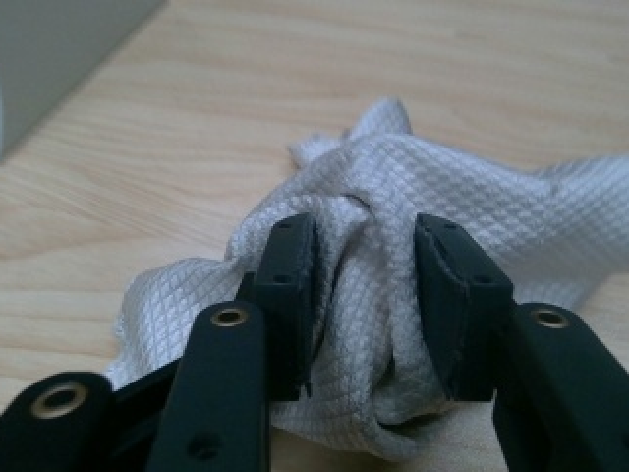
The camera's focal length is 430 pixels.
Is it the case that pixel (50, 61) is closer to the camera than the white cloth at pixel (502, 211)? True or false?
False.
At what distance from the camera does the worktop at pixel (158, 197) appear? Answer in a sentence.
It's 6.6 inches away.
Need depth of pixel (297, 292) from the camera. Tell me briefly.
Around 2.9 inches.
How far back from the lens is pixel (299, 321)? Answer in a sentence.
The depth is 3.0 inches.
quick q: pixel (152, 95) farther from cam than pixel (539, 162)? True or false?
True.
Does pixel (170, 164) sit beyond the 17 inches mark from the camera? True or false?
False.
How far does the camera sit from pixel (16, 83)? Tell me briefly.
7.0 inches, roughly.
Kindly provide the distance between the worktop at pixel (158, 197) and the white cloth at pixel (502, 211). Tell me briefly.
4.9 inches
